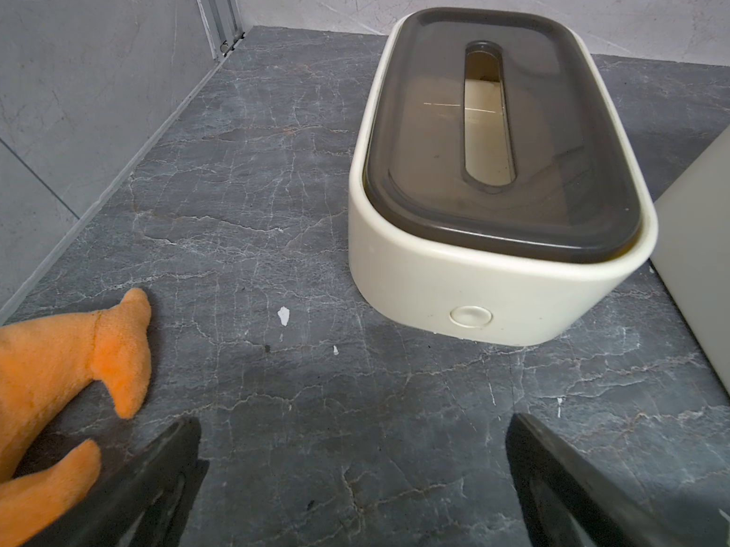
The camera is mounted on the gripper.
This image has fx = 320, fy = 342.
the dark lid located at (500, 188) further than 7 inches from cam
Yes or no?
No
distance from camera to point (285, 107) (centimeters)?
27.1 centimeters
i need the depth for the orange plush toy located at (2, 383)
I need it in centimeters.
11.7 centimeters
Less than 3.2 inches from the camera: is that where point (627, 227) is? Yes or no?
No
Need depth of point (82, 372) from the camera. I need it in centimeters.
13.4 centimeters
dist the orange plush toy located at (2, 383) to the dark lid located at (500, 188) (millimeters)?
205 millimeters
